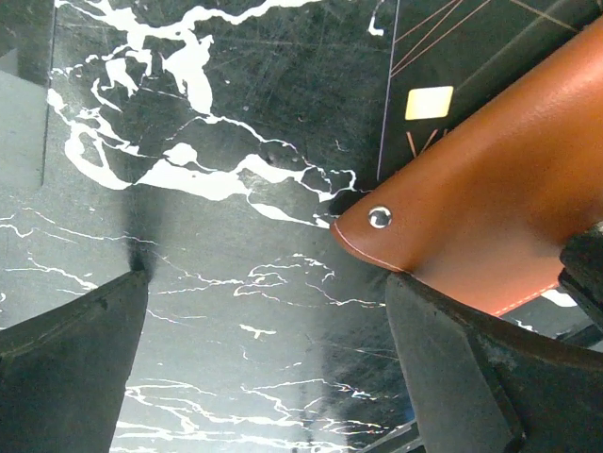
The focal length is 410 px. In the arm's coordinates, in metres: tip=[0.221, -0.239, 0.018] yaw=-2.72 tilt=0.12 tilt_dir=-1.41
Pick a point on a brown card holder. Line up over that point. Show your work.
Brown card holder: at (556, 162)
Where the gripper would land: (264, 276)
Offset right in the picture ≈ 0.074 m
Offset up in the picture ≈ 0.059 m
Picture right, in the arm's axes = (cos(yaw), sin(yaw)) = (cos(-2.72), sin(-2.72)) = (-0.912, -0.409)
Picture up, in the arm's axes = (-sin(yaw), cos(yaw)) = (0.409, -0.912)
Move = offset right · picture right + offset up · picture up = 0.074 · (-0.912, -0.409) + 0.059 · (0.409, -0.912) = (-0.043, -0.084) m
New position = tip + move = (0.221, -0.239) + (-0.043, -0.084) = (0.178, -0.323) m
Length of the move = √((-0.043)² + (-0.084)²) = 0.094 m
Already lined up (within 0.02 m)? 0.094 ≥ 0.02, so no
